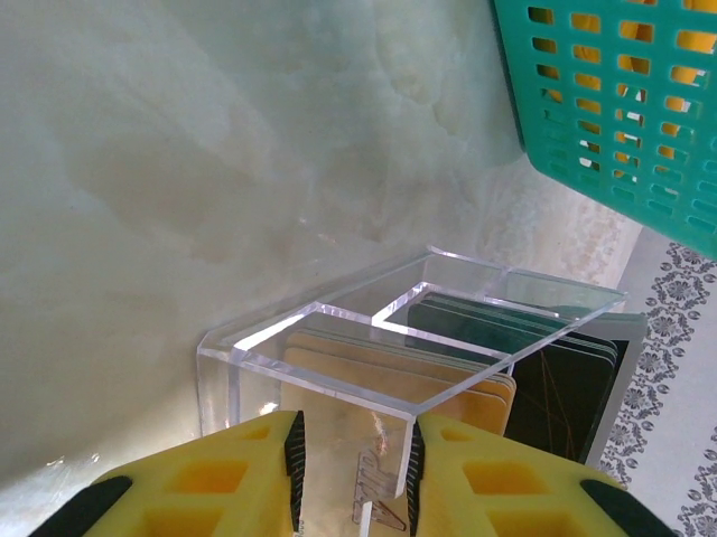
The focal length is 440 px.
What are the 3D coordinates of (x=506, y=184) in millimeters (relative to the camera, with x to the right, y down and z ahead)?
(71, -40, 201)

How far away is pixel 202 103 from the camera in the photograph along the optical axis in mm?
81

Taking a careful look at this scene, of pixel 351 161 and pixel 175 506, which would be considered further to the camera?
pixel 351 161

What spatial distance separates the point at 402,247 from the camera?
0.150 metres

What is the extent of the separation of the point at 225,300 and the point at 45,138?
4.7 cm

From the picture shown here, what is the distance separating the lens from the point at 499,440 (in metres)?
0.076

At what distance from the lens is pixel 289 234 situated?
0.355 feet

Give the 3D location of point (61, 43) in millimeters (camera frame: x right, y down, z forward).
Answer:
(-41, -33, 62)

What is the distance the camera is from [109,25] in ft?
0.216

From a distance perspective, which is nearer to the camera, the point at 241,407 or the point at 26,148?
the point at 26,148

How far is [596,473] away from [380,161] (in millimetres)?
91

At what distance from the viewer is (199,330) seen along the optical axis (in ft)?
0.318

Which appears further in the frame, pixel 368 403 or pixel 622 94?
pixel 622 94

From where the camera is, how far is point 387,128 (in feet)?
0.405

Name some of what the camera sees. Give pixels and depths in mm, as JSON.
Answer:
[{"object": "tan cards", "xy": [446, 383], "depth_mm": 96}]

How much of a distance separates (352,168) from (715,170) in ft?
0.355

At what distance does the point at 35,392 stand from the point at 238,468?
3.8cm

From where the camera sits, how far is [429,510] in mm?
71
